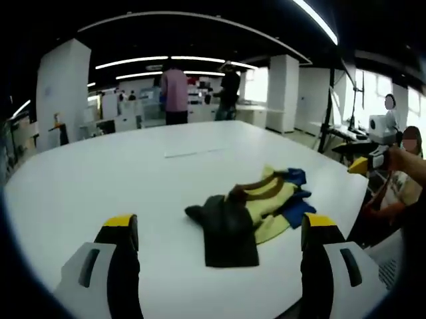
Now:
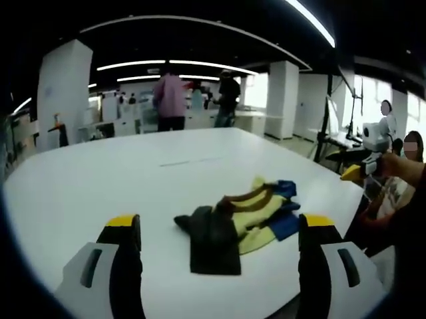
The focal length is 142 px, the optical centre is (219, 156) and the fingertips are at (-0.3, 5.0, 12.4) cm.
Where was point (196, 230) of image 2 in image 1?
[211, 219]
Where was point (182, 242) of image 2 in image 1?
[195, 233]
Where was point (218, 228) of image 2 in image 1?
[233, 217]
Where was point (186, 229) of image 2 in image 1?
[197, 220]
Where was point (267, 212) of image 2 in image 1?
[280, 199]
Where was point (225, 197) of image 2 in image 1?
[237, 185]
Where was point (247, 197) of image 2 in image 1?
[259, 185]
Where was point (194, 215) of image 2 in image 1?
[206, 205]
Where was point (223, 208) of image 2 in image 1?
[236, 197]
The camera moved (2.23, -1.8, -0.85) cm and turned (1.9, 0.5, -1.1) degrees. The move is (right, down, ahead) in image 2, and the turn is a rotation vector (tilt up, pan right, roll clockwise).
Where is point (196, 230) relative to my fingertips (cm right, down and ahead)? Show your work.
Match in image 1: (211, 219)
Lens distortion: too large to triangulate
Depth ≈ 22.8 cm
Right of the camera ≈ -4.2 cm
Down from the camera ≈ 13.4 cm
From the fingertips = (right, down, depth) - fingertips = (-4.2, 13.4, 22.8) - (-0.3, 5.0, 12.4) = (-3.9, 8.4, 10.4) cm
Between the fingers? no
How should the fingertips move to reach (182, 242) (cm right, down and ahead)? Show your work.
Match in image 1: (195, 233)
Lens distortion: too large to triangulate
Depth ≈ 23.5 cm
Right of the camera ≈ -7.2 cm
Down from the camera ≈ 17.0 cm
From the fingertips = (right, down, depth) - fingertips = (-7.2, 17.0, 23.5) - (-0.3, 5.0, 12.4) = (-6.9, 12.0, 11.1) cm
Between the fingers? no
